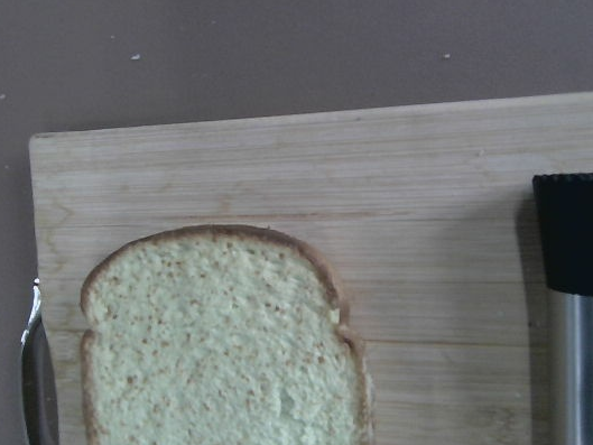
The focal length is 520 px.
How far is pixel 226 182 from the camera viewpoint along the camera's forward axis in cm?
20.8

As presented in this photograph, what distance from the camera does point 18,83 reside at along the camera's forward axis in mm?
245

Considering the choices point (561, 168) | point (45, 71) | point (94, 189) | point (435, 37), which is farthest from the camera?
point (45, 71)

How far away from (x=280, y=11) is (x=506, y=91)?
0.096m

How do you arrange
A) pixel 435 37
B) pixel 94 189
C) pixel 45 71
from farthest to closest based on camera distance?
pixel 45 71 > pixel 94 189 > pixel 435 37

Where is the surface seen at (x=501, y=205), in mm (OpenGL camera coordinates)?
(73, 6, -185)

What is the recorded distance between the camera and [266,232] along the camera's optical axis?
19.2cm

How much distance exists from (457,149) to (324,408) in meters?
0.104

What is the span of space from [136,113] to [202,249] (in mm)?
80

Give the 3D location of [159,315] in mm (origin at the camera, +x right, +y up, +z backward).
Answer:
(-52, -35, -198)

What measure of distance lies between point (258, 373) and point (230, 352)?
0.51 inches

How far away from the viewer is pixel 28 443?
0.253 meters

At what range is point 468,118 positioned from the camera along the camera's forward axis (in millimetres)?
185

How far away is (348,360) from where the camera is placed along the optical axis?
184mm

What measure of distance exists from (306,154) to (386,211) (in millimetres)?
37

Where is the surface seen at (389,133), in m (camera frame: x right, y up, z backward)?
(0.035, 0.033, -0.192)

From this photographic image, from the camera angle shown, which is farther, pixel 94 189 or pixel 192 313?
pixel 94 189

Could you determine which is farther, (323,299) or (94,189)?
(94,189)

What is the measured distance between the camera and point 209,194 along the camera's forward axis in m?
0.210

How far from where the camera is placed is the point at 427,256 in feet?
0.631

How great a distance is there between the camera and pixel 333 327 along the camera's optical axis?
0.184 m

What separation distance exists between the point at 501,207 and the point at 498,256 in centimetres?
1.7

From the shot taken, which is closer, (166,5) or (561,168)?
(561,168)
